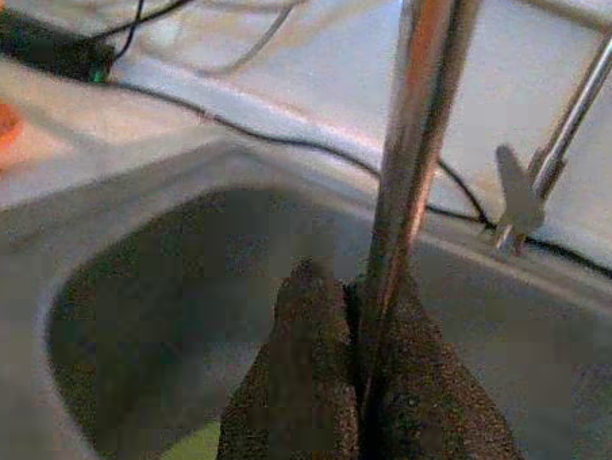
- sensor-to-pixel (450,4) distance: 4.8 centimeters
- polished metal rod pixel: (427,81)
